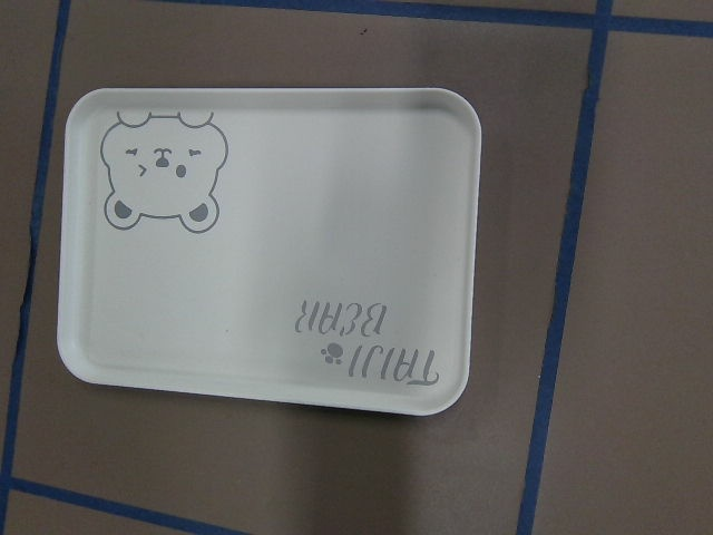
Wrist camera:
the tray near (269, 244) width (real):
0.310 meters
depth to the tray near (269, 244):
0.377 meters
